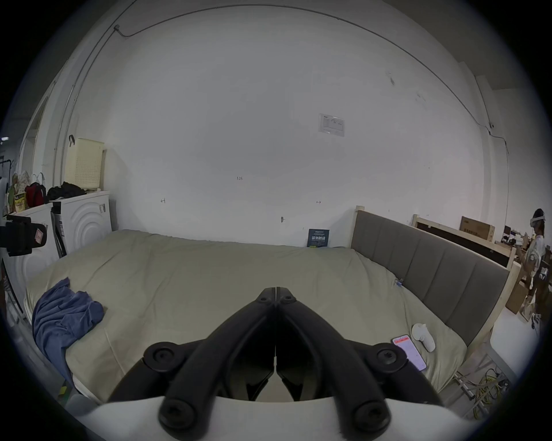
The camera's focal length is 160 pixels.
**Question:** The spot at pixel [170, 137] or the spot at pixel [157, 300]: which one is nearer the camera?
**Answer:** the spot at pixel [157, 300]

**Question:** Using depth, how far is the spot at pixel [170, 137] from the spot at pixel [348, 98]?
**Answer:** approx. 1523 mm

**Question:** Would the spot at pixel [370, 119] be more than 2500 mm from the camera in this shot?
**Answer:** no

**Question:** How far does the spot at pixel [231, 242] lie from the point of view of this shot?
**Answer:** approx. 1146 mm

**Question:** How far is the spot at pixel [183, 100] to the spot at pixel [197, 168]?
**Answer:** approx. 645 mm

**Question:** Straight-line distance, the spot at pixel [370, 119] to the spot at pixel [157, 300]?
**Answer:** approx. 1860 mm

